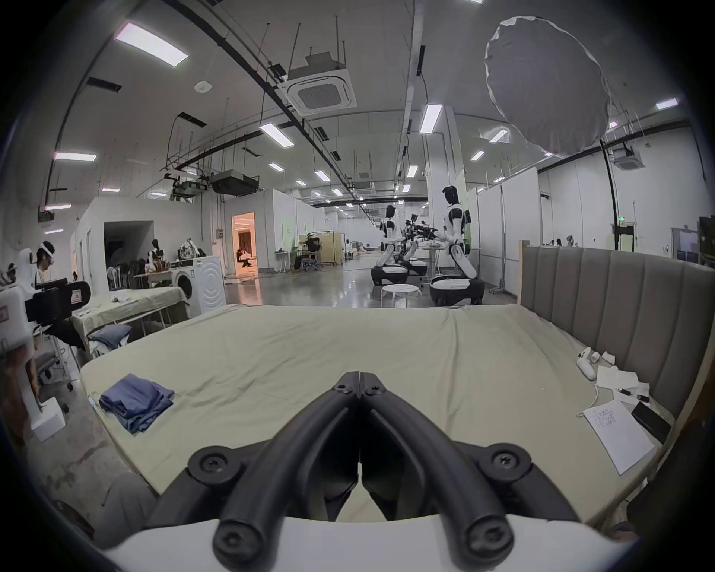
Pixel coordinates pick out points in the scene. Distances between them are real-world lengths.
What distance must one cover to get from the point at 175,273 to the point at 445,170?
6893mm

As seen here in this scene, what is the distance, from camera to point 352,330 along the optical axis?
0.876 metres

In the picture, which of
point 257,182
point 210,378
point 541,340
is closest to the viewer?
point 210,378

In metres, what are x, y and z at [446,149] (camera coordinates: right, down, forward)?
(2.708, -4.154, 5.190)

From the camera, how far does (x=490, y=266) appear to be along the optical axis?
3.422 metres

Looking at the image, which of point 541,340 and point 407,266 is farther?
point 407,266

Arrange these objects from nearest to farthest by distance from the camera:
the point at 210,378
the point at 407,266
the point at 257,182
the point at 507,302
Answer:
the point at 210,378 < the point at 507,302 < the point at 407,266 < the point at 257,182

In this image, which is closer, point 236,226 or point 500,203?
point 500,203

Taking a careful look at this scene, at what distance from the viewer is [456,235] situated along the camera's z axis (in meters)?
2.322

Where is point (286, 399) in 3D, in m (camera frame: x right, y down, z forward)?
(-0.169, 0.269, 0.444)

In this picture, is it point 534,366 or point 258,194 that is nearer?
point 534,366

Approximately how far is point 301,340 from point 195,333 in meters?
0.562

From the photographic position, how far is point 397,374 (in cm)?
54.0

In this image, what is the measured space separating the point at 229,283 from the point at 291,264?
2.565 m

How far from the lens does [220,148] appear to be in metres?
3.858

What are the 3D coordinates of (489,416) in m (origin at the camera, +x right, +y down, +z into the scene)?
(0.275, 0.271, 0.332)

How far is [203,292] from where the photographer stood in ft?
7.793

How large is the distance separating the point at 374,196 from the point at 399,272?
5628 mm

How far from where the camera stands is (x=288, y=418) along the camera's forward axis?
37.8 cm

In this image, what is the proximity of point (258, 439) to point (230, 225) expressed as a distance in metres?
8.815

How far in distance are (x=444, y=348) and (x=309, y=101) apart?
381.5 centimetres

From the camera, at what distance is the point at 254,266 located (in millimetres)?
7713

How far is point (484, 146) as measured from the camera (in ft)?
19.910
